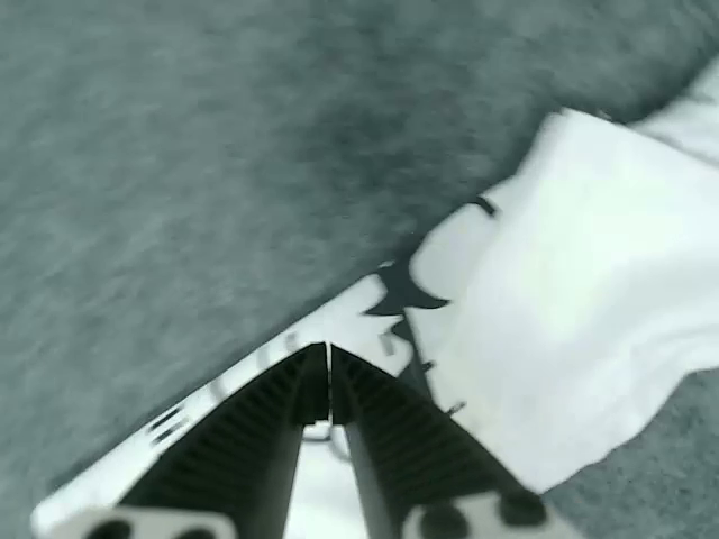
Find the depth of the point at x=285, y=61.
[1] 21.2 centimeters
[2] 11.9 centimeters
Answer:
1
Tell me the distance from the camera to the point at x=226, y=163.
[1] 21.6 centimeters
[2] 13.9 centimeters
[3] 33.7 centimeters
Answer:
1
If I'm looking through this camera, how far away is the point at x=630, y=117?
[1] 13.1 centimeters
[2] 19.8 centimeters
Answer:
2
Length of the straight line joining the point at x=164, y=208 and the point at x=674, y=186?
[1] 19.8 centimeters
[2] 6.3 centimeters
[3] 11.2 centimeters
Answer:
1
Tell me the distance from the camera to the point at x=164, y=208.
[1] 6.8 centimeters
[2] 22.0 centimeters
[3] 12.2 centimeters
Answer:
2
